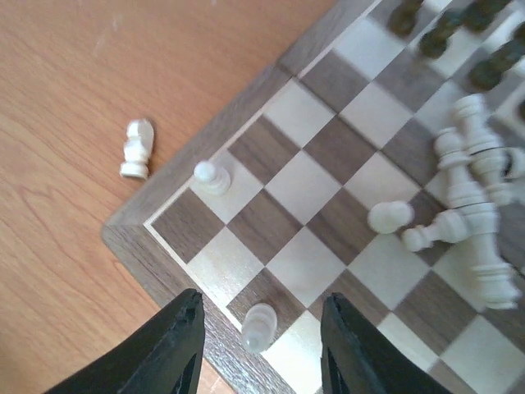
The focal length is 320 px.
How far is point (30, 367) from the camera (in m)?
0.195
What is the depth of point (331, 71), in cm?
18.7
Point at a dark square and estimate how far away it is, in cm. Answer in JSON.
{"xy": [189, 225], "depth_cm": 17.8}
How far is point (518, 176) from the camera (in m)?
0.167
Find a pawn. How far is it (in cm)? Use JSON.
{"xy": [214, 180], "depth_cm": 15.9}
